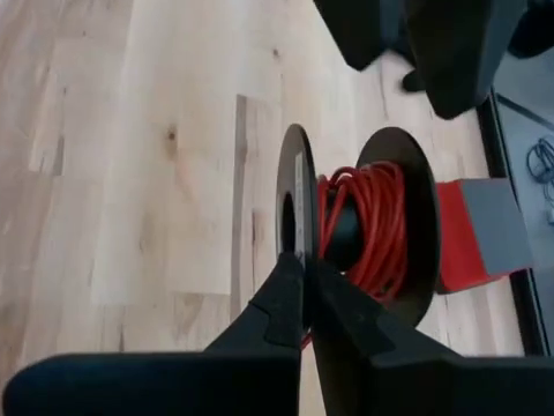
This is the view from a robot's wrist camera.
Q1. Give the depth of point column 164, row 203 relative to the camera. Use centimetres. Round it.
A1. That's 26 cm.

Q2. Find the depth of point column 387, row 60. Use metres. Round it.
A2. I'd say 0.44 m.

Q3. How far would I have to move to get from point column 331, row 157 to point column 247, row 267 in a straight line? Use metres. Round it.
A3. ~0.14 m

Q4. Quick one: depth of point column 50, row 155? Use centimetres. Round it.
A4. Estimated at 23 cm.

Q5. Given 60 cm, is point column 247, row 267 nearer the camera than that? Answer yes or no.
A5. yes

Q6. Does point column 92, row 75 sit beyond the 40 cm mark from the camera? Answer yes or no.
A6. no

